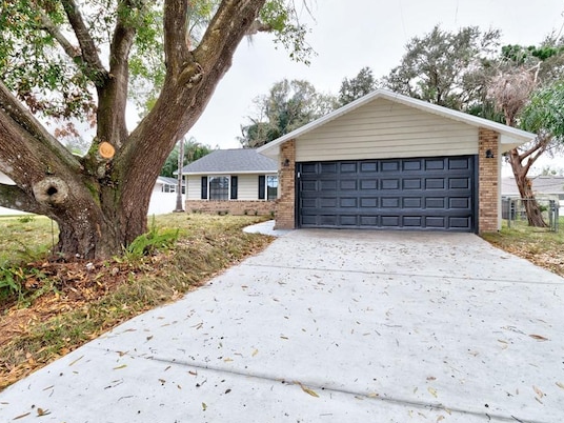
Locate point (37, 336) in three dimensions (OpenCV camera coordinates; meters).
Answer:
(-1.94, 0.99, 2.31)

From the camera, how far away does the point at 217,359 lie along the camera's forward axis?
2.03 metres

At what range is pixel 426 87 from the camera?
54.5ft

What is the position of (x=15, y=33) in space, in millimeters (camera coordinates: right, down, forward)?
(-3985, -2659, 4363)

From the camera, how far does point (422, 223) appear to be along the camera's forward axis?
25.9 feet

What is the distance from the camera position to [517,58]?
11.7 metres

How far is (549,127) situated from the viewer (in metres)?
8.80

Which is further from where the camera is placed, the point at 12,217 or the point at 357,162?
the point at 12,217

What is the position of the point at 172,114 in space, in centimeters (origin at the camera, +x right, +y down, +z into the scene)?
(-144, -127, 387)

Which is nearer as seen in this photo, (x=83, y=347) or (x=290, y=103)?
(x=83, y=347)

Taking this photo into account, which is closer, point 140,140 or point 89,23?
point 140,140

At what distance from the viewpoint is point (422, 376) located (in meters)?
1.86

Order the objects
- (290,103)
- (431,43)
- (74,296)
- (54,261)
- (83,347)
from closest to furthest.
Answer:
(83,347)
(74,296)
(54,261)
(431,43)
(290,103)

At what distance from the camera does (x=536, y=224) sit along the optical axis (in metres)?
11.2

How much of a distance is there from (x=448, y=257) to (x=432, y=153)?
3.69 metres

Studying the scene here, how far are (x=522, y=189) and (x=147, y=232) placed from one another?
13316 mm

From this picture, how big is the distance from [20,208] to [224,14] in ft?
11.6

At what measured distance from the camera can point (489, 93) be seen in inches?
440

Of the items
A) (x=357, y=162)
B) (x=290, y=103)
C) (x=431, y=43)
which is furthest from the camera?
(x=290, y=103)

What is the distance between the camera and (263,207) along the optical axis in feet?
49.6

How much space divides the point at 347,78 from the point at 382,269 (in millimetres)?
19491

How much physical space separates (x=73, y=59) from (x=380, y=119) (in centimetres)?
691

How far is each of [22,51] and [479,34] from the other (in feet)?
61.3
